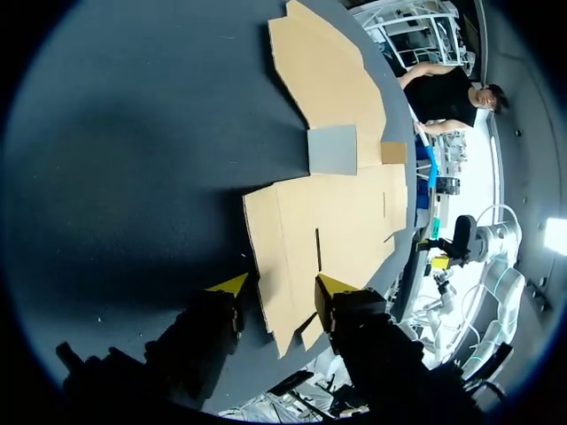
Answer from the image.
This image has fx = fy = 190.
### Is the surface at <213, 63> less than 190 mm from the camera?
Yes.

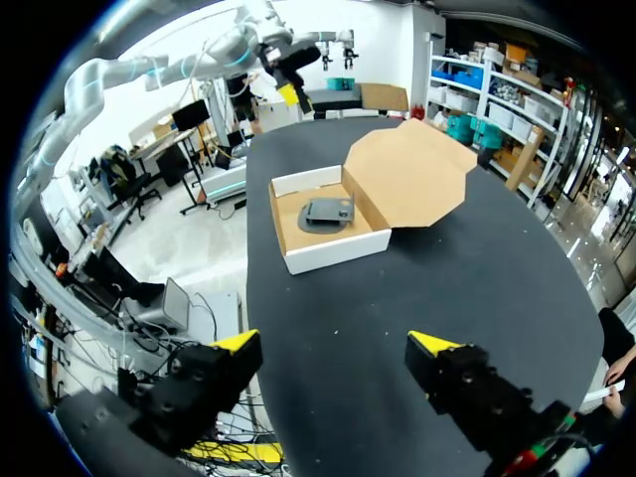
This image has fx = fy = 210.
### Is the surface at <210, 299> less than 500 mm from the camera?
No.

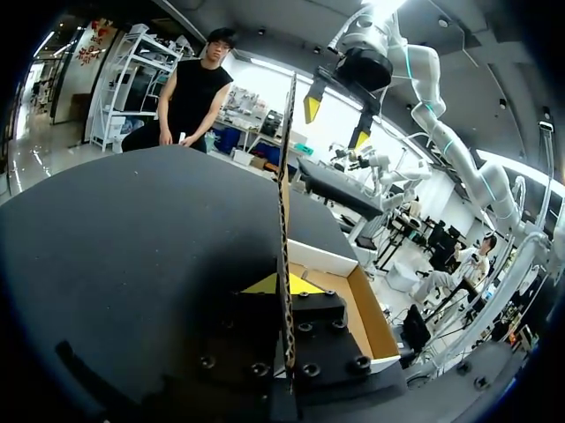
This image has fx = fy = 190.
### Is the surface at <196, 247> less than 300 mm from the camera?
Yes.

